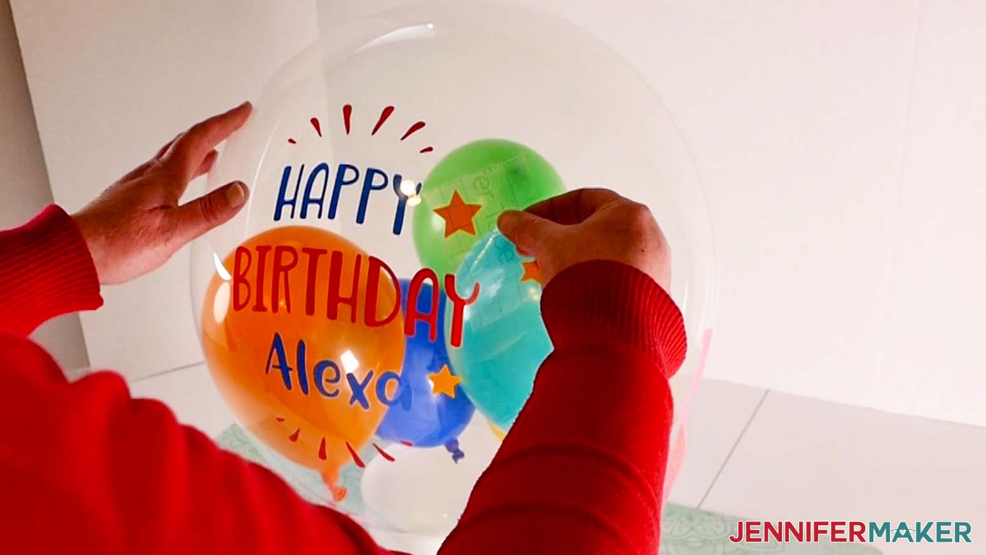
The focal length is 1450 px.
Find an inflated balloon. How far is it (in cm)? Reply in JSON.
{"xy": [304, 344], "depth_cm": 103.9}
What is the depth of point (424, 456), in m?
1.07
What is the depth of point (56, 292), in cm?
101.6
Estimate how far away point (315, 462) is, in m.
1.09
